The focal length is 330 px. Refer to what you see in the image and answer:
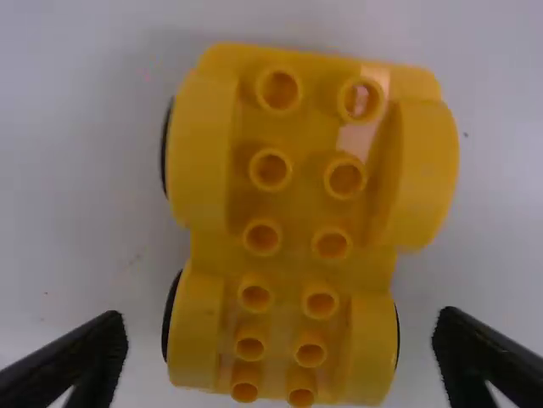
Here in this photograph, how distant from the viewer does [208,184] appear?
0.06m

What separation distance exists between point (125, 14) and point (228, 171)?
5.2 cm

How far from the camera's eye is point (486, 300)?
0.11 m

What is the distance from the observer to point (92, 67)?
3.41 inches

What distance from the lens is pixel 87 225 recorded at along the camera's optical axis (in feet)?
0.34

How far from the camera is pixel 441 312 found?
91 mm

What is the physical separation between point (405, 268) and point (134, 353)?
0.334 feet

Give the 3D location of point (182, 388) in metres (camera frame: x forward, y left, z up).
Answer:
(0.128, 0.037, -0.070)

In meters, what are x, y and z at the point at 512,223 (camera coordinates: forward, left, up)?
(0.102, -0.073, -0.005)

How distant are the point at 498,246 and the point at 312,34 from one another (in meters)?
0.09

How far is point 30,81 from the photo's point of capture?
0.289ft

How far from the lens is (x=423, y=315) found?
0.376 ft

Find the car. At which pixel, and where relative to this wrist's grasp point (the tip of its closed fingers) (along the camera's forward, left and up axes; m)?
[293,259], offset (-0.017, -0.003, 0.022)

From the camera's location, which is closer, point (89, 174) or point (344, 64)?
point (344, 64)

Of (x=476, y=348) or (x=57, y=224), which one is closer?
(x=476, y=348)

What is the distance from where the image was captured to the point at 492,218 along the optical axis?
10.2 cm
